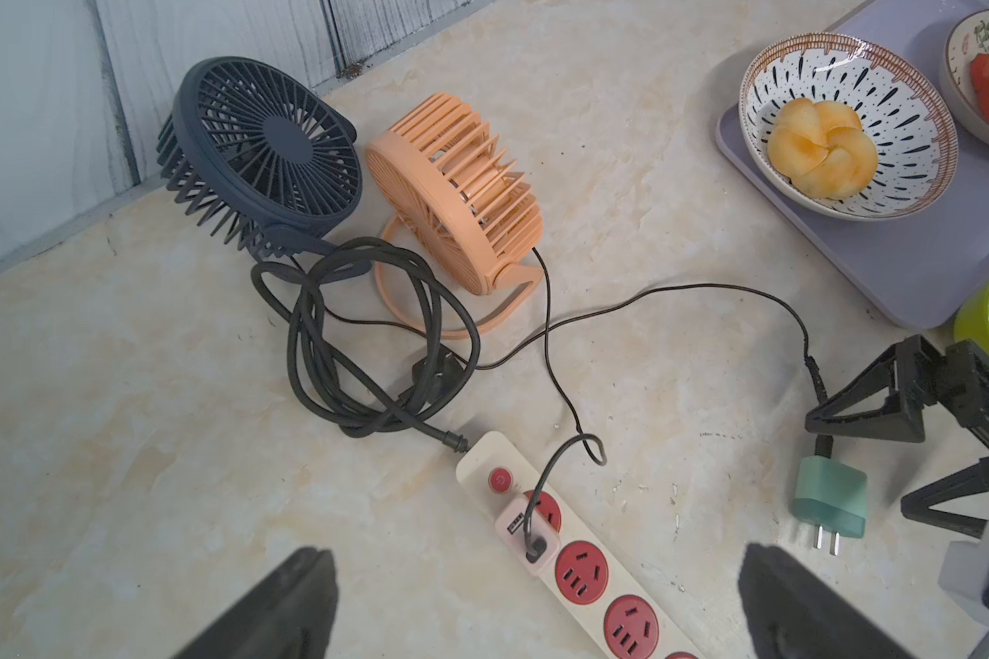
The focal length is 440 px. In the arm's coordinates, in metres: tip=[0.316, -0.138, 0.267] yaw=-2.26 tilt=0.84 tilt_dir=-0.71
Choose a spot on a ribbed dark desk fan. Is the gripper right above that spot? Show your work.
Ribbed dark desk fan: at (261, 153)
Where the gripper would land: (519, 515)
Gap right in the picture ≈ -0.180 m
Gap up in the picture ≈ 0.218 m
Picture right, in the arm's axes = (cos(yaw), sin(yaw)) = (cos(-2.26), sin(-2.26)) = (-0.636, -0.772)
Picture up, in the arm's axes = (-sin(yaw), cos(yaw)) = (0.772, -0.636)
Move = gap right * picture right + gap up * picture up = -0.180 * (-0.636, -0.772) + 0.218 * (0.772, -0.636) = (0.283, 0.000) m
Goal = tip + move = (0.316, -0.138) + (0.283, 0.000) = (0.599, -0.138) m
Distance to move = sqrt(0.283^2 + 0.000^2) = 0.283 m
Lined up (within 0.02 m)? 0.283 >= 0.02, so no
